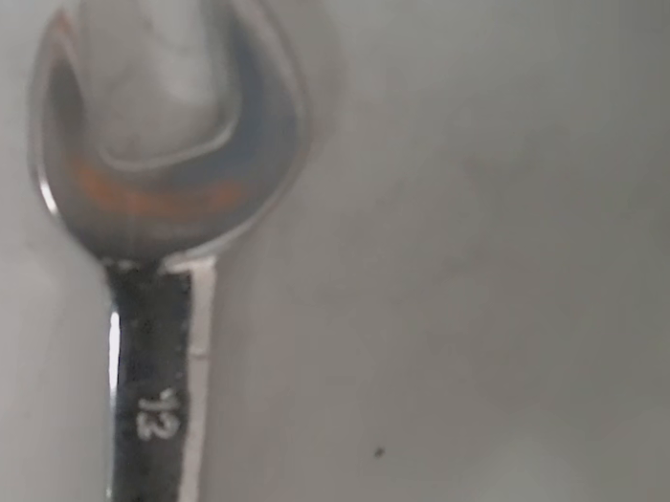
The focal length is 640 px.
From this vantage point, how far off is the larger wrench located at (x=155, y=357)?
about 7.0 cm
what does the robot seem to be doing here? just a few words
probably reaching for a wrench
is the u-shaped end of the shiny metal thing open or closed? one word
open
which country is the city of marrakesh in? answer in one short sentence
marrakesh is in morocco.
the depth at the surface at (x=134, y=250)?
about 6.4 cm
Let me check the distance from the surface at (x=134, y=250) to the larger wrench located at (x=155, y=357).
about 1.3 cm
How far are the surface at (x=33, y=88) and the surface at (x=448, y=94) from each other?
about 4.2 cm
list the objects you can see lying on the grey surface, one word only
wrench
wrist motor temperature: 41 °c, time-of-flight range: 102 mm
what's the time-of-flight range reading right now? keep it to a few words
102 mm
